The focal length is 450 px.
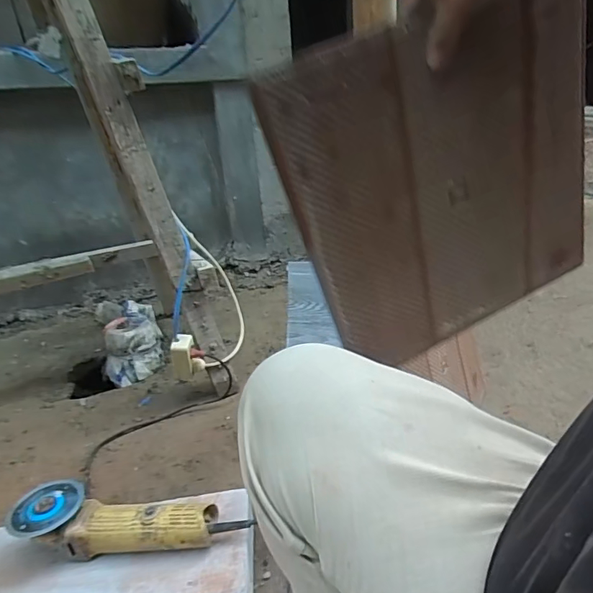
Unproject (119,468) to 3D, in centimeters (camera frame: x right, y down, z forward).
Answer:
(-36.8, 36.4, 98.8)

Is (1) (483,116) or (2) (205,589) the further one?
(2) (205,589)

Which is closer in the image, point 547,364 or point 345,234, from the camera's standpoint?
point 345,234

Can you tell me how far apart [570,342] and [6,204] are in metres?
1.787

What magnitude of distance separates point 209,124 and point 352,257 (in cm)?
131.0

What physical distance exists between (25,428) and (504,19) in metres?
1.268

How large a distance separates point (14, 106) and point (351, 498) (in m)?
1.575

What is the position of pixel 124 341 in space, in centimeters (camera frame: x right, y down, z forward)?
(-47.8, 12.8, 132.4)

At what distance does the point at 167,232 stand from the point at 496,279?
740 millimetres

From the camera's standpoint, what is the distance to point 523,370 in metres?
1.145

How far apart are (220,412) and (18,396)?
0.590m

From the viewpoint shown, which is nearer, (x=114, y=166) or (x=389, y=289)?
(x=389, y=289)

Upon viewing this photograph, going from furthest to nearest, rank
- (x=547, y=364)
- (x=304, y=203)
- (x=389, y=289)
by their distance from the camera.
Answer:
(x=547, y=364), (x=389, y=289), (x=304, y=203)

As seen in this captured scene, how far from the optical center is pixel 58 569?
27.59 inches

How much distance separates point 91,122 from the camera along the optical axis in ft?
4.200

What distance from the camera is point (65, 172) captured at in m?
1.568

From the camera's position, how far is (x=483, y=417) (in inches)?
15.31

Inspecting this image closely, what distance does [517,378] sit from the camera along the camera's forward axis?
111.4 centimetres

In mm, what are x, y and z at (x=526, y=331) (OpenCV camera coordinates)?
(711, 107, 1326)

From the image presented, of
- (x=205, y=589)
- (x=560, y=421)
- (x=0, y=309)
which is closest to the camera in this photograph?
(x=205, y=589)

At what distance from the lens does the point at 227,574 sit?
0.659 metres

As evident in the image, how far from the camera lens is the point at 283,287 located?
1.830 meters

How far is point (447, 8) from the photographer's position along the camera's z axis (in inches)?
16.54
